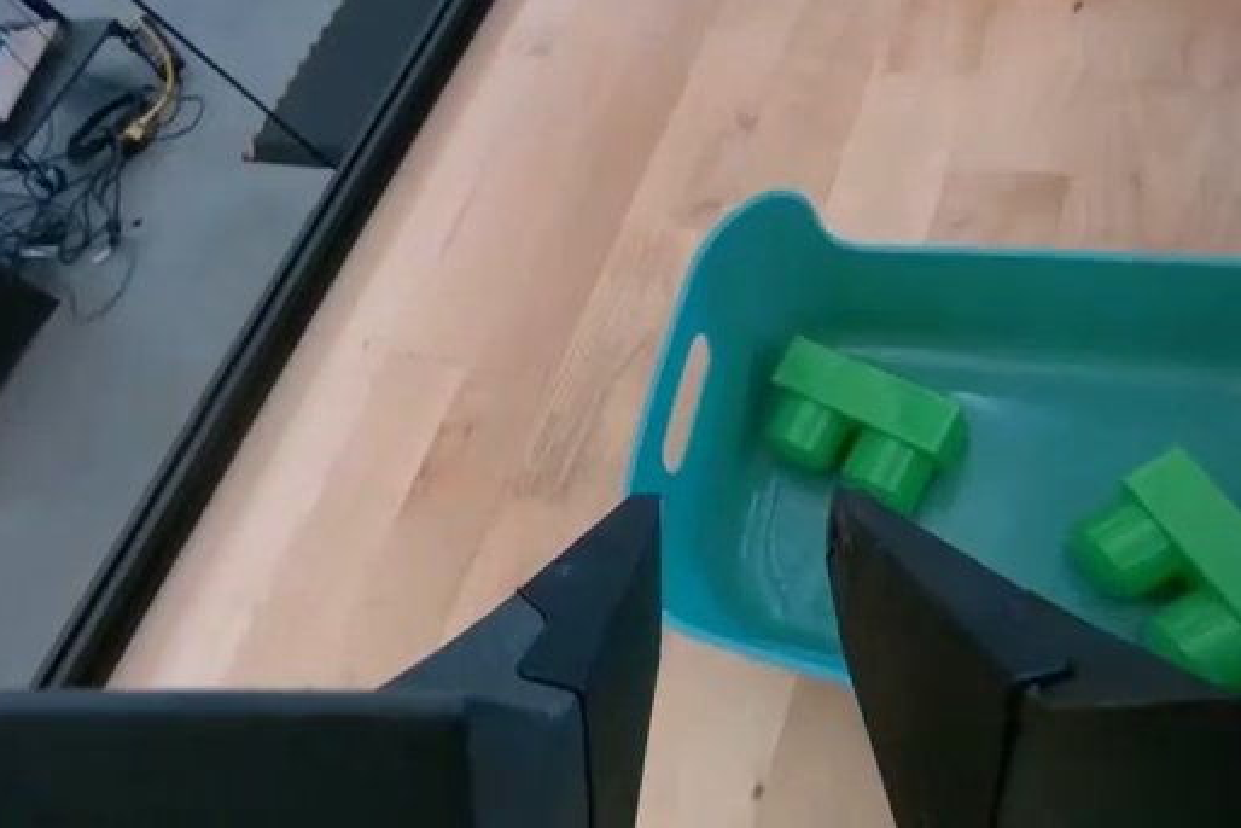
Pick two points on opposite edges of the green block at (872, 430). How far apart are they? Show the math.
True size: about 6.3 cm
Endpoints: (776, 387), (947, 465)
Apparent size = sqrt((947 - 776)^2 + (465 - 387)^2) = 188 px
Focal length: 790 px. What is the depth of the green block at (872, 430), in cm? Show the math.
Distance from the camera = focal length * true size / apparent size = 790 * 6.3 / 188 = 26.5 cm
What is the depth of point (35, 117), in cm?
212.2
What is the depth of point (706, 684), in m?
0.270
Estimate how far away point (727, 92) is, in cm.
38.7
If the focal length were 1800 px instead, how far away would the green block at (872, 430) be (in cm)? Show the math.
Distance from the camera = focal length * true size / apparent size = 1800 * 6.3 / 188 = 60.3 cm
